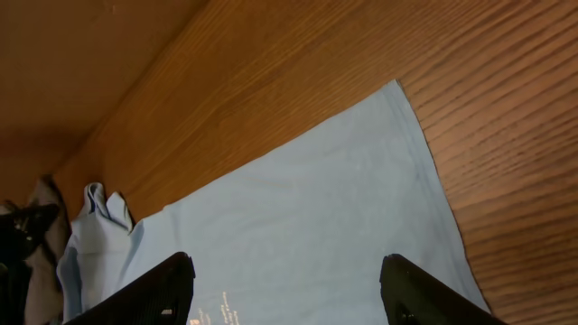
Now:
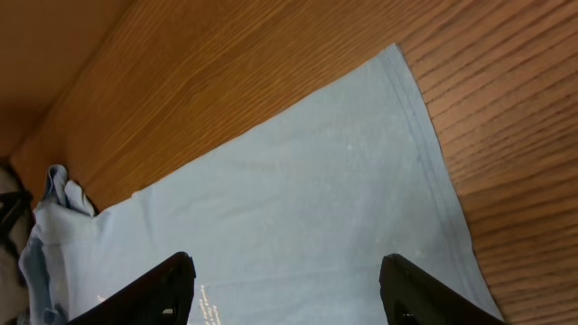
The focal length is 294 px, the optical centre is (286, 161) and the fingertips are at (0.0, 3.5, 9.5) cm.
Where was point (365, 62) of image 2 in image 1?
[370, 94]
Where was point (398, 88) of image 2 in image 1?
[399, 117]
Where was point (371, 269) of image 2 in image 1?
[375, 275]
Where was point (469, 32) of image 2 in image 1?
[457, 71]
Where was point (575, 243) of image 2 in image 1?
[555, 251]
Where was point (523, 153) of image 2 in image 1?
[506, 173]
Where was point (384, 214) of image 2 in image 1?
[387, 226]
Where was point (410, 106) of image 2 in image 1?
[409, 132]
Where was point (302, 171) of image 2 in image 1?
[316, 188]
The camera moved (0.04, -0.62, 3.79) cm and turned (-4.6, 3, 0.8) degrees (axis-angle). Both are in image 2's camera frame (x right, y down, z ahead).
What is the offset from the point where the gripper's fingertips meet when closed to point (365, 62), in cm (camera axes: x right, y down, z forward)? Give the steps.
In image 1: (370, 94)
Lens distortion: small
Without the rotation = (370, 94) rotated by (4.6, -3, -0.8) degrees = (354, 69)
Disparity in x = 354 − 365 = -11 px
Pixels from centre = 354 − 286 = 68 px
Depth = (focal length × move right − pixels from centre × move ahead) ÷ disparity = (294 × 0.04 − 68 × 3.79) ÷ (-11) = (11.76 − 257.72) ÷ (-11) = -245.96 ÷ (-11) = 22.4 cm
Right of the camera = (x − centre x) × depth ÷ focal length = (365 − 286) × 22.4 ÷ 294 = 6.0 cm
Down from the camera = (y − centre y) × depth ÷ focal length = (62 − 161) × 22.4 ÷ 294 = -7.5 cm
From the fingertips = (right, down, depth) − fingertips = (6.0, -7.5, 22.4) − (0.0, 3.5, 9.5) = (6.0, -11.0, 12.9) cm
Between the fingers? no
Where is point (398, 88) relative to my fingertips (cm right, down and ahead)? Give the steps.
In image 1: (399, 117)
Lens distortion: small
Without the rotation = (399, 117) rotated by (4.6, -3, -0.8) degrees = (382, 92)
Disparity in x = 382 − 398 = -16 px
Pixels from centre = 382 − 286 = 96 px
Depth = (focal length × move right − pixels from centre × move ahead) ÷ disparity = (294 × 0.04 − 96 × 3.79) ÷ (-16) = (11.76 − 363.84) ÷ (-16) = -352.08 ÷ (-16) = 22.0 cm
Right of the camera = (x − centre x) × depth ÷ focal length = (398 − 286) × 22.0 ÷ 294 = 8.4 cm
Down from the camera = (y − centre y) × depth ÷ focal length = (88 − 161) × 22.0 ÷ 294 = -5.5 cm
From the fingertips = (right, down, depth) − fingertips = (8.4, -5.5, 22.0) − (0.0, 3.5, 9.5) = (8.4, -9.0, 12.5) cm
Between the fingers? no
